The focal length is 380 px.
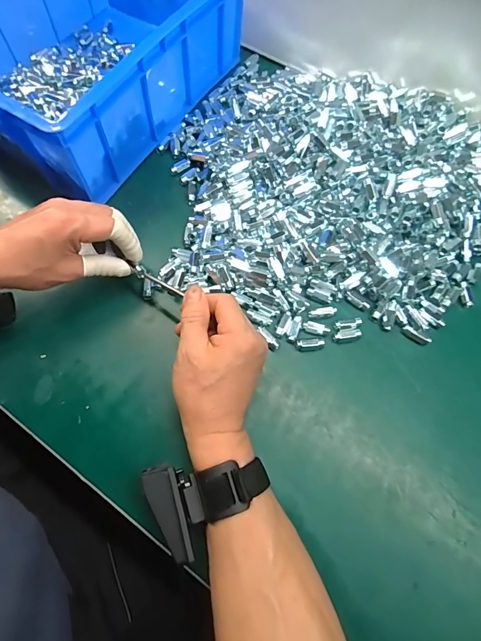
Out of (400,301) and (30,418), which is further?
(400,301)

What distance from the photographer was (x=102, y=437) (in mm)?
363

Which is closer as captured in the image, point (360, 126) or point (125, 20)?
point (360, 126)

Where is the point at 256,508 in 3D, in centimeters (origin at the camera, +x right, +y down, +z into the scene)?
(1.1, 13.8, 29.6)

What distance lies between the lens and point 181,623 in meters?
0.399

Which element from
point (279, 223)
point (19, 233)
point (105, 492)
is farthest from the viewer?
point (279, 223)

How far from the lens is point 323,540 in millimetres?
353

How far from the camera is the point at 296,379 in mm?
395

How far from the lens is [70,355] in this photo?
38.3cm

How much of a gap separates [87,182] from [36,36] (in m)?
0.283

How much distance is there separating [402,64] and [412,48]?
0.063 ft

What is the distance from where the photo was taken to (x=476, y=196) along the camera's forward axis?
0.430 m

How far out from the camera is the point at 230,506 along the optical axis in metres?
0.292

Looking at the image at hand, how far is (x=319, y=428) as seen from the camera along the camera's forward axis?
1.234ft

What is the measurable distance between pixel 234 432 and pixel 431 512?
0.632ft

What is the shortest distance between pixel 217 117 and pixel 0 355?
382mm

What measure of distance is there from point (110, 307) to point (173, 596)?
1.001 feet

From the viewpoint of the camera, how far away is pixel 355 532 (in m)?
0.351

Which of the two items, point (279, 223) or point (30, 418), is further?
point (279, 223)

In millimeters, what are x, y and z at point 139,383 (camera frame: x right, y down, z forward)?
(-101, 62, 383)

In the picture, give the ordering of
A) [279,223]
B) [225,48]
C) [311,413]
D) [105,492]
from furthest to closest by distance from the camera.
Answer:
[225,48] > [279,223] > [311,413] > [105,492]

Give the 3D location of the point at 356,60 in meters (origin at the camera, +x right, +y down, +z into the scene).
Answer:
(0.151, -0.339, 0.483)

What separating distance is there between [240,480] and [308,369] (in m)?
0.143
